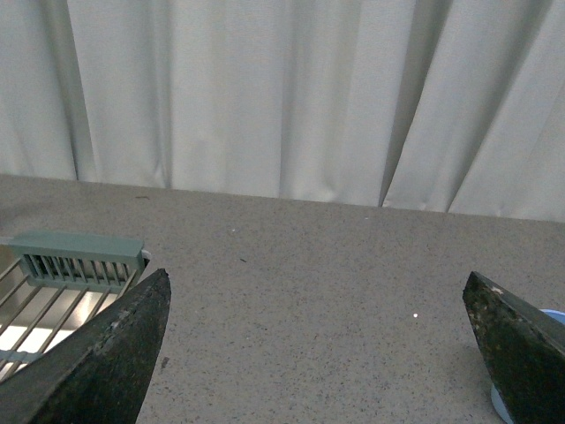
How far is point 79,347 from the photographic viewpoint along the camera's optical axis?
6.8 centimetres

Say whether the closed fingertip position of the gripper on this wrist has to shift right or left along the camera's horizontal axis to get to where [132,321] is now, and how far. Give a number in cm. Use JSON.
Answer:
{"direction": "left", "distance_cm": 4.2}

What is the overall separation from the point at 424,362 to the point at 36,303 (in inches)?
19.68

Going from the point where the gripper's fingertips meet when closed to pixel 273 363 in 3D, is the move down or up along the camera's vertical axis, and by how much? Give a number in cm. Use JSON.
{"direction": "down", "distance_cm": 13.8}

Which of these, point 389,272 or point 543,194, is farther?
point 543,194

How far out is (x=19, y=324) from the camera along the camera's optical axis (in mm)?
439

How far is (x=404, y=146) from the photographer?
0.585 m

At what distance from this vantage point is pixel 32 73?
56.2 centimetres

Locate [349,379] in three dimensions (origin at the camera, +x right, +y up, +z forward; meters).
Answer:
(0.072, -0.173, 0.374)

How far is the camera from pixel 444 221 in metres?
0.645

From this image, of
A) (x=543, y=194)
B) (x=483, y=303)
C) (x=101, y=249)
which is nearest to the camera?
(x=483, y=303)

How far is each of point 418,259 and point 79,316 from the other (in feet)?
1.604

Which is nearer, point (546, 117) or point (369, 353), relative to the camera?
point (369, 353)

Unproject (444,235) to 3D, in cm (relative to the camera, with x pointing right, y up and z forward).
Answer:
(28.1, -3.1, 60.8)

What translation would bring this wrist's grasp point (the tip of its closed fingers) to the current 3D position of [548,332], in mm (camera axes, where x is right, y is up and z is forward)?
(47, -3, -29)

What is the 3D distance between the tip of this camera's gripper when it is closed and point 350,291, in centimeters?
39.5

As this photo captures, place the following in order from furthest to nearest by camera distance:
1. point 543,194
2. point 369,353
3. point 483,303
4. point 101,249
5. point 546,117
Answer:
point 543,194 → point 546,117 → point 101,249 → point 369,353 → point 483,303

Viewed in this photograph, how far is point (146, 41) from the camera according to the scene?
0.542m

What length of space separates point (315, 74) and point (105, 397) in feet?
1.793

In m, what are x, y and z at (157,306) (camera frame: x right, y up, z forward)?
(-0.032, -0.023, 0.091)

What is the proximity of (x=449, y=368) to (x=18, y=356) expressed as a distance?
0.486m

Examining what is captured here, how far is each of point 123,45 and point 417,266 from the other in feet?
1.842

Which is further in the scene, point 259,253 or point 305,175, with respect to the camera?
point 305,175

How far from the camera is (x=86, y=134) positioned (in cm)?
63.6

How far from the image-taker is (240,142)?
60.7 cm

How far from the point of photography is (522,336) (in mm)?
77

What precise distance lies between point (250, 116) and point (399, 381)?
43.6 centimetres
